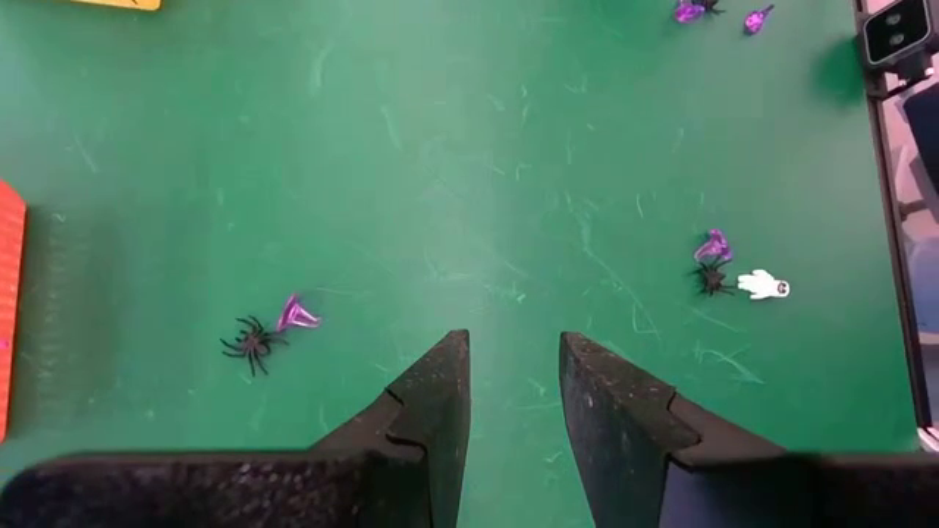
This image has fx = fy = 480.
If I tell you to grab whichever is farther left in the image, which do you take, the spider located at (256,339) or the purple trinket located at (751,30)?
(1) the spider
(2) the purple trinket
(1)
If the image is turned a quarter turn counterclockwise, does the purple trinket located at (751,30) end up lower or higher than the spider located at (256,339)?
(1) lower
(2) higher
(2)
